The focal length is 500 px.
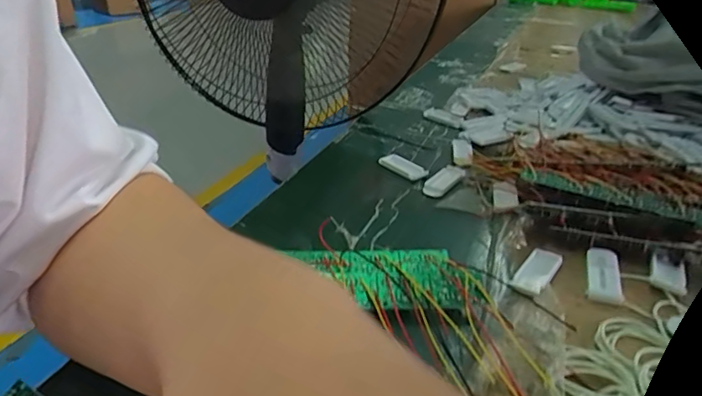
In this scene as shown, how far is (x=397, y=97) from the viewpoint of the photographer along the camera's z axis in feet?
2.429

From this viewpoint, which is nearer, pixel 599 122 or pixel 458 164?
pixel 458 164

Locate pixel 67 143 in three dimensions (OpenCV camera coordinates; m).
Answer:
(-0.131, -0.025, 0.231)

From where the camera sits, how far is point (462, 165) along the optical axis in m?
0.517

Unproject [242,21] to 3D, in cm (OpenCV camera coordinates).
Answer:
(-12.6, -20.4, 58.1)

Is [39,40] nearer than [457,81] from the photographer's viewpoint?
Yes

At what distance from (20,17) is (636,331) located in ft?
1.181

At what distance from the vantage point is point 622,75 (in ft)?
1.942

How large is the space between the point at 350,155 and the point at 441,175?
10.3cm

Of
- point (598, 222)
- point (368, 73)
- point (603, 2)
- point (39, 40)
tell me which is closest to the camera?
point (39, 40)

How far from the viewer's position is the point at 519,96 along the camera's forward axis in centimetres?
72.1

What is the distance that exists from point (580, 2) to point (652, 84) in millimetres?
1233

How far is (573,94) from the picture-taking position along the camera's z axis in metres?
0.650

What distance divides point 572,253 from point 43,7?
36.4 centimetres

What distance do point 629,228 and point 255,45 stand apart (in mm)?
434

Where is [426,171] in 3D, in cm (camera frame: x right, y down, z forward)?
(7.6, -2.7, 50.3)

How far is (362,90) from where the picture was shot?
1256 millimetres

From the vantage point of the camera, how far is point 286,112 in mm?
764

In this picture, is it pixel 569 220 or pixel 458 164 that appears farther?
pixel 458 164

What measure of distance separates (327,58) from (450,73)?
0.818 feet

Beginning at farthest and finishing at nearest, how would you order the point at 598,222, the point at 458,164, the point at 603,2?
the point at 603,2
the point at 458,164
the point at 598,222

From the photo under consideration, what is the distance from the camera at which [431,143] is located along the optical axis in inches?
22.99

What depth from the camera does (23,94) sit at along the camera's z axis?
210 millimetres
